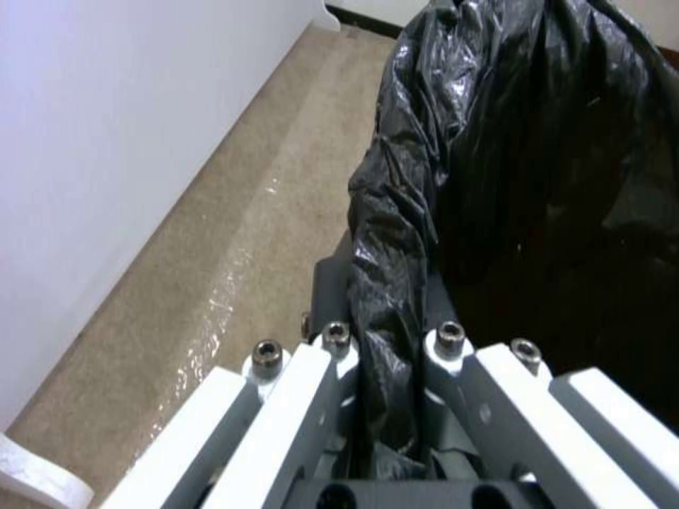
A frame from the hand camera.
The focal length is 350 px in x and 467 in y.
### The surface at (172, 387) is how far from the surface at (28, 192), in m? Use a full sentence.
distance from the surface at (28, 192) to the surface at (172, 387) is roughly 0.283m

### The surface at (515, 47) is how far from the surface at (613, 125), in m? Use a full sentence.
distance from the surface at (613, 125) to the surface at (515, 47) is roughly 0.058m

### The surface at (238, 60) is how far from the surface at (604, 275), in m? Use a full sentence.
distance from the surface at (604, 275) to the surface at (238, 60) is roughly 0.936m

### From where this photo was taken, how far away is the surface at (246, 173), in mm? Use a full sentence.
The camera sees the surface at (246, 173) at a depth of 903mm.

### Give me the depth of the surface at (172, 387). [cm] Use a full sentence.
From where the picture was taken, the surface at (172, 387) is about 56.1cm away.

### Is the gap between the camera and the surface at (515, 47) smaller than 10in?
yes

